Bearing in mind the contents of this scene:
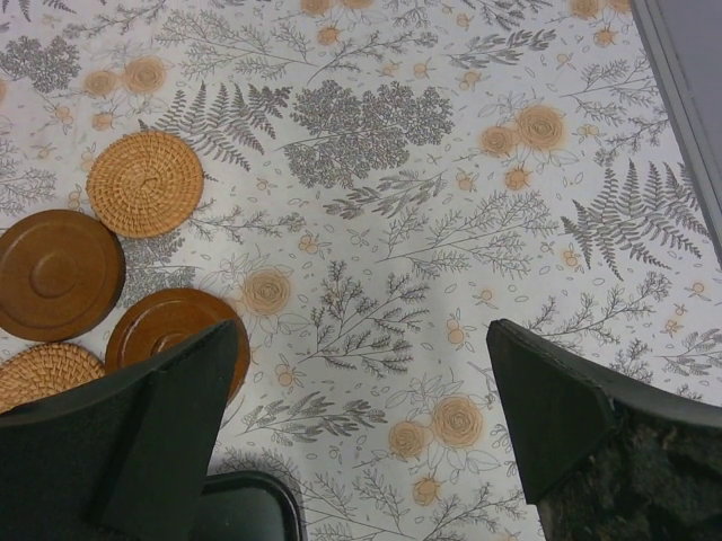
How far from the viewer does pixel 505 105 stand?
0.399 m

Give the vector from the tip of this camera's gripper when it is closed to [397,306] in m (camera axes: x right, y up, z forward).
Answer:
(0.027, -0.006, 0.210)

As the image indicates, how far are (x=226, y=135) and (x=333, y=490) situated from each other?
1.014 ft

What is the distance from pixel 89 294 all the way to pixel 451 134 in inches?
13.08

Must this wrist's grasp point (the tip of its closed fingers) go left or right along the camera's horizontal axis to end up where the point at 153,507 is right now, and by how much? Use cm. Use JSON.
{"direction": "left", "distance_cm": 4.3}

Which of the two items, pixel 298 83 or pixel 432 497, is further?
pixel 298 83

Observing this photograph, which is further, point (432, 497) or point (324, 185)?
point (324, 185)

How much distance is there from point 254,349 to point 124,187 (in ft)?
0.592

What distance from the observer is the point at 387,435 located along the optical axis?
33.8 cm

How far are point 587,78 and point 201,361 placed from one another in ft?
1.421

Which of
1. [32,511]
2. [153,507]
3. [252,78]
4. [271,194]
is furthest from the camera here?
[252,78]

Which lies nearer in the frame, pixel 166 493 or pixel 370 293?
pixel 166 493

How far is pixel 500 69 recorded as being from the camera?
406 mm

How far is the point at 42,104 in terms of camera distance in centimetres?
39.8

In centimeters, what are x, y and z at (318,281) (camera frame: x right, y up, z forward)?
(-3.8, -0.5, 36.3)

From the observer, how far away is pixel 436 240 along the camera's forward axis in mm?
371

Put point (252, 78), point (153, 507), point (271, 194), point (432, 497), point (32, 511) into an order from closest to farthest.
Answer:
point (32, 511), point (153, 507), point (432, 497), point (271, 194), point (252, 78)

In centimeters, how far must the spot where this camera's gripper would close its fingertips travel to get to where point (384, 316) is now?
20.9

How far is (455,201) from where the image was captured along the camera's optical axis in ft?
1.242

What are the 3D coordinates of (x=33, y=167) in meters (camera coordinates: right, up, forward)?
(-0.293, 0.096, 0.385)

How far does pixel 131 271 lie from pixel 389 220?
0.220 m

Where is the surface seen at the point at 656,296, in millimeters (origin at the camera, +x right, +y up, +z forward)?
(240, -18, 361)

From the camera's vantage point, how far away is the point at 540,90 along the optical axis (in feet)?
1.319

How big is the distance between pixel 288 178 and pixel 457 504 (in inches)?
11.57

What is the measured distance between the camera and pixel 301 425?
1.112ft

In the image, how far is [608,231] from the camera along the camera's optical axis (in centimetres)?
37.3

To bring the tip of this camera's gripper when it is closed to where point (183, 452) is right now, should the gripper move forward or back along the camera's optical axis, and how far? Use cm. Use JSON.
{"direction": "back", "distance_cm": 4.4}
